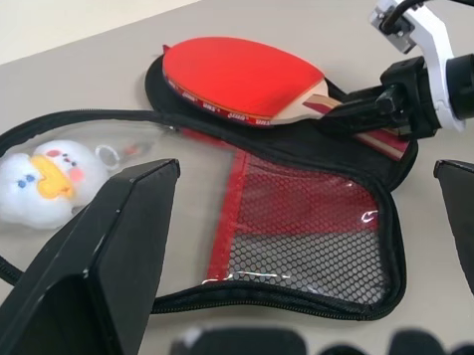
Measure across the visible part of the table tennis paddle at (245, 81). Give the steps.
Actual span: about 17.3 cm
Edges: (164, 56), (332, 108)
Apparent span = sqrt((332 - 164)^2 + (108 - 56)^2) = 176 px
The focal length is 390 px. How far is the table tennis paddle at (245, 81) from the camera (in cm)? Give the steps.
Distance = focal length * actual span / apparent span = 390 * 17.3 / 176 = 38.3 cm
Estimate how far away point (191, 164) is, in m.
0.316
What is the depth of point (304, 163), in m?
0.316
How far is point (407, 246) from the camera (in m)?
0.277
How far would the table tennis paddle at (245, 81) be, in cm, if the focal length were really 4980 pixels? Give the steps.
Distance = focal length * actual span / apparent span = 4980 * 17.3 / 176 = 489.5 cm
